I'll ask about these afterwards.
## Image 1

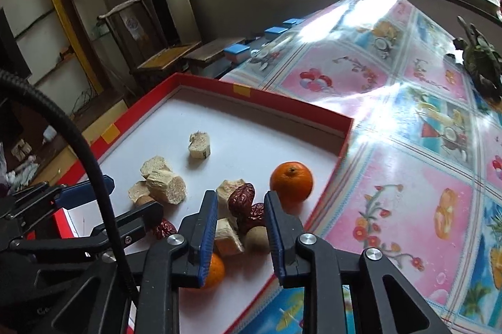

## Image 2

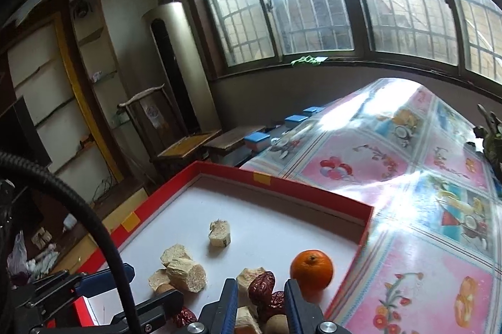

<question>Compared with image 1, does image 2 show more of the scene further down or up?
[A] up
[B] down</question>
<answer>[A] up</answer>
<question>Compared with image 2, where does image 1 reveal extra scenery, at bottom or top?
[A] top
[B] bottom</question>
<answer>[B] bottom</answer>
